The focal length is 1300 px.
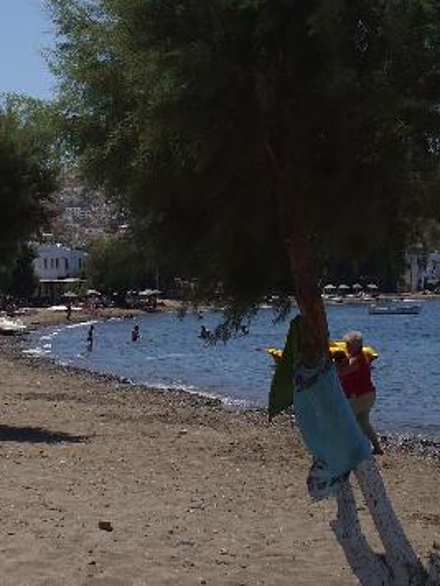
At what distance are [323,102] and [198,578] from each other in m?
3.99

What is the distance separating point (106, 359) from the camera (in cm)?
5800

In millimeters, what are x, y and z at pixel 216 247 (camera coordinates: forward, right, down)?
(8233, -22, -289)

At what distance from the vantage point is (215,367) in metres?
52.6

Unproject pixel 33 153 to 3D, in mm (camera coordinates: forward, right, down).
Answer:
(18557, -2687, -2011)

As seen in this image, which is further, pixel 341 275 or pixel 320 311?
pixel 341 275

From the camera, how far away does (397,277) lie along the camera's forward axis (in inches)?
352

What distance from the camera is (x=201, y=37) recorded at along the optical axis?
723cm

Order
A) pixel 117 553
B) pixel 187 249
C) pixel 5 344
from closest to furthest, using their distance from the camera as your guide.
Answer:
pixel 187 249 → pixel 117 553 → pixel 5 344

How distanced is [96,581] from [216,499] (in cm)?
486

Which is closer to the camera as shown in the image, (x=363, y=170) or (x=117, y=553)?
(x=363, y=170)

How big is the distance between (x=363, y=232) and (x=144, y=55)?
5.51 feet

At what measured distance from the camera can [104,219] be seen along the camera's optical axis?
9515 mm

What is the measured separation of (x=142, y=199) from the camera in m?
8.14

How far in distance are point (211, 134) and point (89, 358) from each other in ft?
172

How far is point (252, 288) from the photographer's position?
866cm

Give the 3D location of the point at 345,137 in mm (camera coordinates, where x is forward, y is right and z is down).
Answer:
(7459, 717, -895)

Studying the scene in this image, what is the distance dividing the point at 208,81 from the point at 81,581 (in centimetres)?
391

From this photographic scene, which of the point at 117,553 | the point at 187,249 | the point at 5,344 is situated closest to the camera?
the point at 187,249

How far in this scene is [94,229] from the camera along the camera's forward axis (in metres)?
9.58

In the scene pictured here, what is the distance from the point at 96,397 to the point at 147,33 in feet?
84.7

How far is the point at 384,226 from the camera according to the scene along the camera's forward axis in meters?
7.96

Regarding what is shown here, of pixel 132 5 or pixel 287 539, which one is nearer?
pixel 132 5
